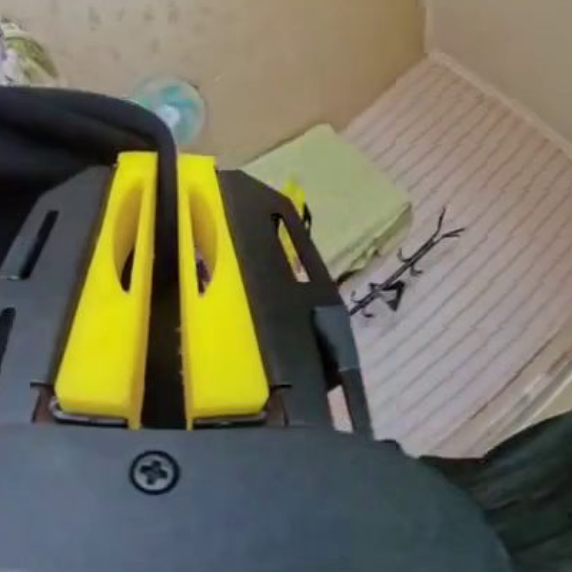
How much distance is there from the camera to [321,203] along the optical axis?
101.64 inches

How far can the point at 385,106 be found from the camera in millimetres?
3024

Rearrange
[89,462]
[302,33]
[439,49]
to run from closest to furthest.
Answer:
[89,462] < [302,33] < [439,49]

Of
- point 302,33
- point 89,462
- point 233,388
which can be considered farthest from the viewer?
point 302,33

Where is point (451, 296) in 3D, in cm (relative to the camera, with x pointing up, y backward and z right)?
(-11.6, -266.4, 108.4)

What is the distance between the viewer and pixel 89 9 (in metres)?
1.222

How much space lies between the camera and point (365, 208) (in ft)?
8.397

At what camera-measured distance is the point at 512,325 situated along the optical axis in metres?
2.547

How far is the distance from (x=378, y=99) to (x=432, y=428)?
2413mm

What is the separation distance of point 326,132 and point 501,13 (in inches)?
57.38

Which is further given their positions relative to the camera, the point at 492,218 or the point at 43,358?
the point at 492,218

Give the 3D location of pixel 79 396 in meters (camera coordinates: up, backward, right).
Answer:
(-0.021, -0.063, -0.033)

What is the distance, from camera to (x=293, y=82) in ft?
7.609

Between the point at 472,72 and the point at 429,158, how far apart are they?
0.808 m

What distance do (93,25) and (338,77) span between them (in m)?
1.749

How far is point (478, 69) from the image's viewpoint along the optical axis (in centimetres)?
271.4

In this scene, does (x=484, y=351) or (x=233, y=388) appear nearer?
(x=233, y=388)

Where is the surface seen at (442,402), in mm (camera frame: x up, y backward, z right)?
(-768, -2565, 1002)

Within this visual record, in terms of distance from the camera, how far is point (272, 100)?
2.332 metres

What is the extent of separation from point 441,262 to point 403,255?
0.257m

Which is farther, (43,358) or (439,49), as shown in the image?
(439,49)

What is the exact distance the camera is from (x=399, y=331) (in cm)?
269.3

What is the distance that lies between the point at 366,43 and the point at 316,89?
0.487 m
